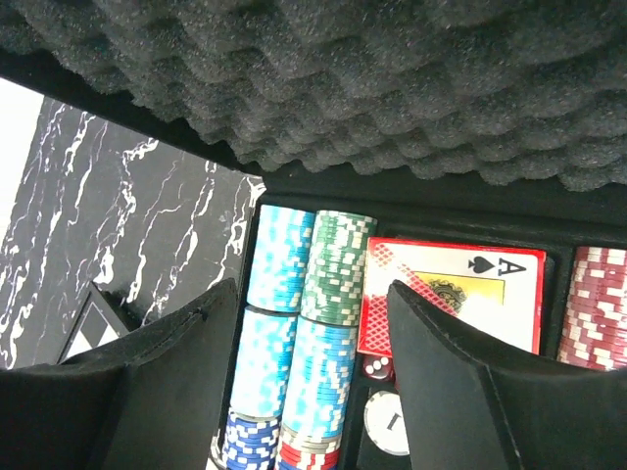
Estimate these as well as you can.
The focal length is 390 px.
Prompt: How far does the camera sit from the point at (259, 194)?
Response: 12.6 in

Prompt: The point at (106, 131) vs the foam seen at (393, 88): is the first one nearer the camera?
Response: nope

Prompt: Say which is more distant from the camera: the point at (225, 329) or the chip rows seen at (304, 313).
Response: the chip rows seen at (304, 313)

